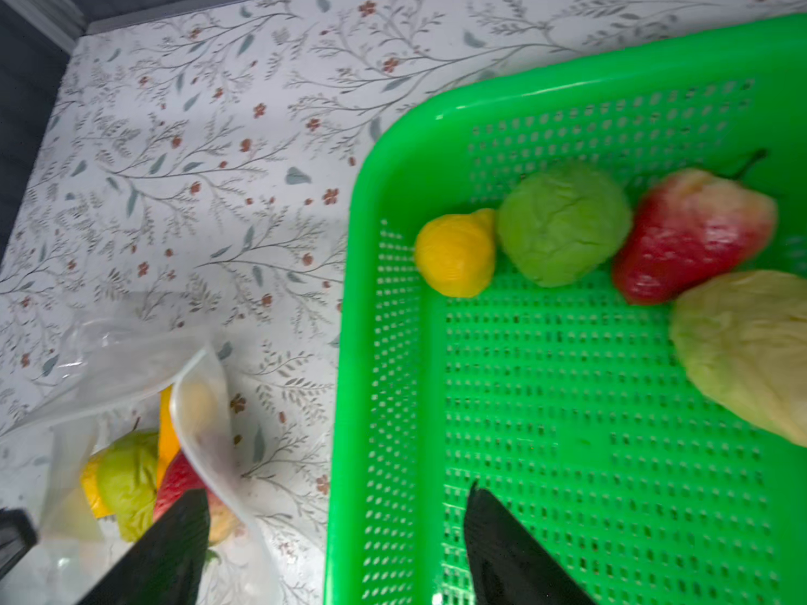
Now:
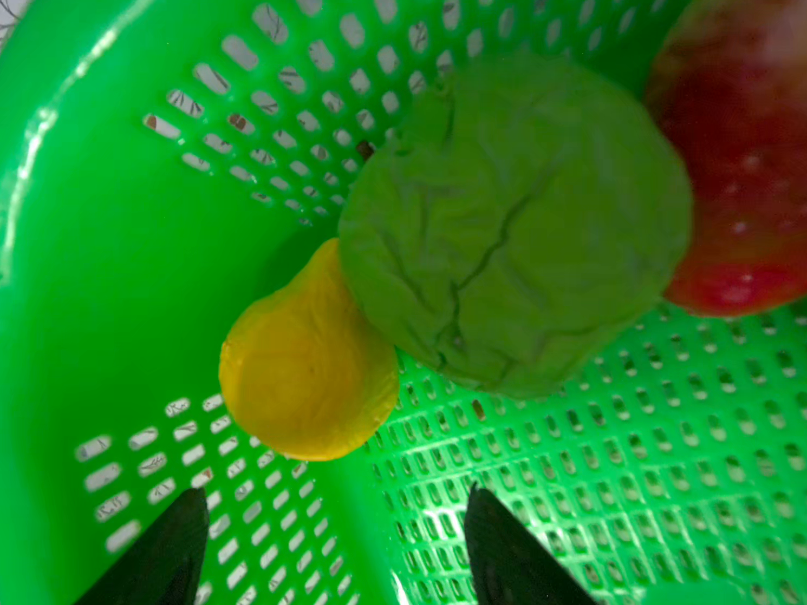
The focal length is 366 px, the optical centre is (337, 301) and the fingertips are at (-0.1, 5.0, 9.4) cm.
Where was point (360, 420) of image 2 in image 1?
[473, 281]
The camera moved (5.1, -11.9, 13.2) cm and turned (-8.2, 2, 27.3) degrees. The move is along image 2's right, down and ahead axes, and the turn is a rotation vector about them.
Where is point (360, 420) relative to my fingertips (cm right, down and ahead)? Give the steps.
Same point in image 1: (473, 281)
Lens distortion: small
Without the rotation = (473, 281) rotated by (8.2, -2, -27.3) degrees = (426, 171)
Shift in y = 171 - 420 = -249 px
Pixels from centre = 171 - 301 = -130 px
Depth = (focal length * move down - pixels from centre * move ahead) / shift = (366 * (-11.9) - (-130) * 13.2) / (-249) = (-4355.4 - (-1716)) / (-249) = -2639.4 / (-249) = 10.6 cm
Right of the camera ≈ 0.7 cm
Down from the camera ≈ 3.2 cm
Offset = (right, down, depth) - fingertips = (0.7, 3.2, 10.6) - (-0.1, 5.0, 9.4) = (0.8, -1.8, 1.2) cm
Between the fingers? no
